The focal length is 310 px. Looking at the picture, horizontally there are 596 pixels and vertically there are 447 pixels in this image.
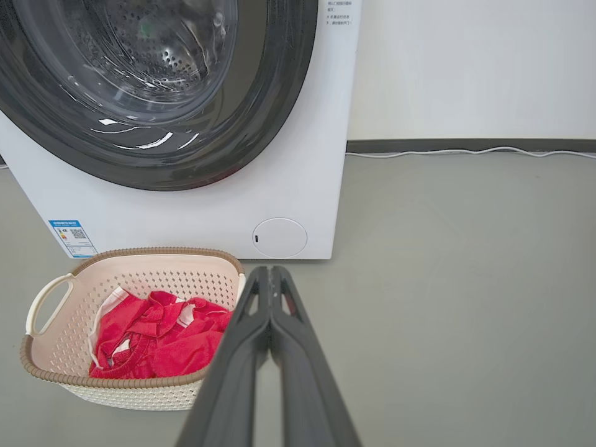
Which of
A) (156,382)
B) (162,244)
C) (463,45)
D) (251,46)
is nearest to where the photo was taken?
(156,382)

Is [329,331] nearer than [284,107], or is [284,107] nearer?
[284,107]

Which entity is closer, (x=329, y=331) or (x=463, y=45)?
(x=329, y=331)

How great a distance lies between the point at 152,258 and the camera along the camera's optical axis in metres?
0.492

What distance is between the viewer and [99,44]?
42.0 cm

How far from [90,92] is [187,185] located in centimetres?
18.6

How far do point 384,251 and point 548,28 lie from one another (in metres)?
0.695

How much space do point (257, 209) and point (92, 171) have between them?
0.270 meters

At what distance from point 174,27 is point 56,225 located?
0.446 m

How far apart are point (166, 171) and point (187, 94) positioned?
4.52 inches

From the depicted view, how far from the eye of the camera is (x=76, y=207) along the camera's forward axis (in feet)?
1.799

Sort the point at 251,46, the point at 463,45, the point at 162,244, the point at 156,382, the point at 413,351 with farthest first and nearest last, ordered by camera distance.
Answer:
the point at 463,45 > the point at 162,244 > the point at 413,351 > the point at 251,46 > the point at 156,382

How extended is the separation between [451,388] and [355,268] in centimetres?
25.1

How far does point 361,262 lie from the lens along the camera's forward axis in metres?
0.626

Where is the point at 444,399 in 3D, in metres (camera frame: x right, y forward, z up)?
(0.193, 0.414, -0.234)

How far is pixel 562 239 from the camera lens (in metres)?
0.658

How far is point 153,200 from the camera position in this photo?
0.535m

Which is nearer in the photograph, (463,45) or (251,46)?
(251,46)

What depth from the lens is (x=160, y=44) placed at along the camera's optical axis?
419mm

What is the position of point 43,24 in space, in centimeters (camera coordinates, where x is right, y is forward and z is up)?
(-33.7, 39.1, 26.7)

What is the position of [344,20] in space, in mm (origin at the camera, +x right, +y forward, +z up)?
(51, 380, 231)

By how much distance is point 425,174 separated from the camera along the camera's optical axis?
0.890 metres

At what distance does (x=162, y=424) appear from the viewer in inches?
15.62
